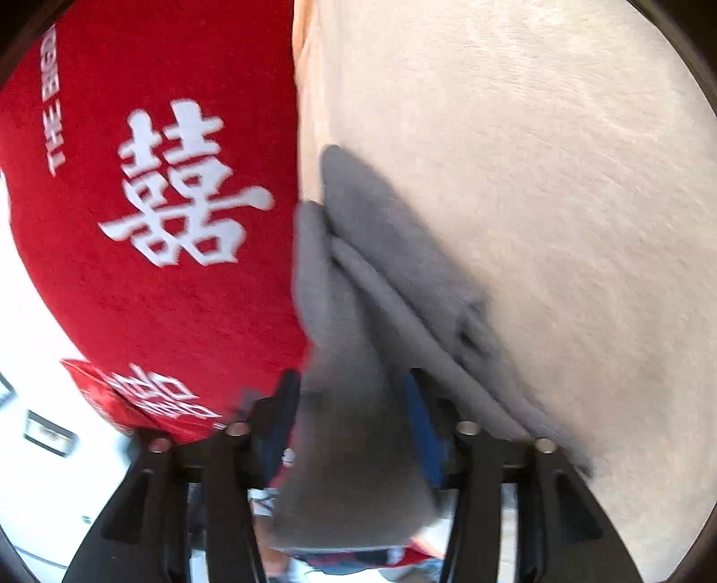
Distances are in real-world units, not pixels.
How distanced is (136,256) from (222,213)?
0.420ft

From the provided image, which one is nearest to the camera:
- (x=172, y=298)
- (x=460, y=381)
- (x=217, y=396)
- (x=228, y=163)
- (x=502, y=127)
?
(x=502, y=127)

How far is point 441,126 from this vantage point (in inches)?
4.07

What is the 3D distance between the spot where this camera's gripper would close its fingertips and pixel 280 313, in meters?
0.257

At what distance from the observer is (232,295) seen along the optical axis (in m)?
0.324

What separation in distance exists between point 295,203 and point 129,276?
23.3 cm

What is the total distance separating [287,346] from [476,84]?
15.73 inches

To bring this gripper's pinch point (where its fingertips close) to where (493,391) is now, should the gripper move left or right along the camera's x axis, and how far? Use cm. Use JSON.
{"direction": "right", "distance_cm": 6.7}

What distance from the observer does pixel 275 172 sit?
244mm

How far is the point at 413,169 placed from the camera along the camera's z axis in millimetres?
134

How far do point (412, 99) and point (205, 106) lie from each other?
0.189m

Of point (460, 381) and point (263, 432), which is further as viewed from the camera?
point (460, 381)

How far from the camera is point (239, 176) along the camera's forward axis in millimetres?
234

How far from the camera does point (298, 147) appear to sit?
9.01 inches

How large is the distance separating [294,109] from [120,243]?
24.7cm

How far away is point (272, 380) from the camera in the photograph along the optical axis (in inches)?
18.09

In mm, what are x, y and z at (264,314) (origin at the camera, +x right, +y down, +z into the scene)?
(-113, 13, 358)

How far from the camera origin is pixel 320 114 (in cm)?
19.1

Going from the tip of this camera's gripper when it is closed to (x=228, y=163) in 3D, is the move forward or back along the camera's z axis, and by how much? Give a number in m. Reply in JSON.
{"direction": "forward", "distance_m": 0.092}

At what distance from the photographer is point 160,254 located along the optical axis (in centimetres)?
26.2

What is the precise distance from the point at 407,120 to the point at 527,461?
0.161 meters

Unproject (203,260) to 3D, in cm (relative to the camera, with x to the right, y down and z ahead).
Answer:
(-16.6, -5.0, 28.3)

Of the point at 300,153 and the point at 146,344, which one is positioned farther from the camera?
the point at 146,344

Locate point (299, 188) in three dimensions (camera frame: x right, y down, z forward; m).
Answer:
(-0.051, -0.119, 0.262)

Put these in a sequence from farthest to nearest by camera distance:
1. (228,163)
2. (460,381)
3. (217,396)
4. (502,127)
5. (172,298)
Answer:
1. (217,396)
2. (172,298)
3. (228,163)
4. (460,381)
5. (502,127)

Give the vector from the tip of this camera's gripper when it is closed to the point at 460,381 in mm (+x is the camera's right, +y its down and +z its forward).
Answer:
(48, -2, -18)

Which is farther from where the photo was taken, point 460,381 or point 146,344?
point 146,344
